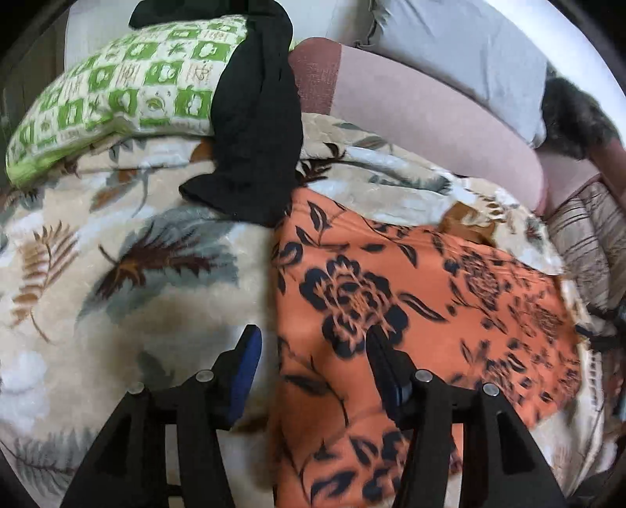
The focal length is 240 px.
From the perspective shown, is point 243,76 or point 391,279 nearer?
point 391,279

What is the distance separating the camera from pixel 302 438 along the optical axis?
102mm

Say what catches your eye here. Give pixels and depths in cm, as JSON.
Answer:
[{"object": "plush blanket", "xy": [117, 274], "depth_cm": 15.6}, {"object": "orange cloth", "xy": [411, 293], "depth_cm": 17.5}]

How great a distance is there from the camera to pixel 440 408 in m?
0.057

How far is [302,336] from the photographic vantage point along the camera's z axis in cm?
14.2

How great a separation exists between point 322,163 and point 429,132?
0.244 metres

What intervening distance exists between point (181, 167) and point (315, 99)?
24.9 cm

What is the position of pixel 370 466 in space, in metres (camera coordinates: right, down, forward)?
(0.032, 0.107, 0.095)

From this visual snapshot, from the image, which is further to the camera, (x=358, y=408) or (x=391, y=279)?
(x=391, y=279)

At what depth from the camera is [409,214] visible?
0.290 m

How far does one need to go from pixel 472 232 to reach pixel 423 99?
10.91 inches

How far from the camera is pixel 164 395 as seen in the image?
65mm

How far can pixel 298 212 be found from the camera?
7.35 inches

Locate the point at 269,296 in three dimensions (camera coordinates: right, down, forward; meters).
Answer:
(-0.033, 0.022, 0.185)

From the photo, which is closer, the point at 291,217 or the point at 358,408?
the point at 358,408

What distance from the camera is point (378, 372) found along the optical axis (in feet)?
0.292

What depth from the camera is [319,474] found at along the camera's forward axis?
0.088 meters

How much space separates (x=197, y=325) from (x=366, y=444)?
13.3 centimetres
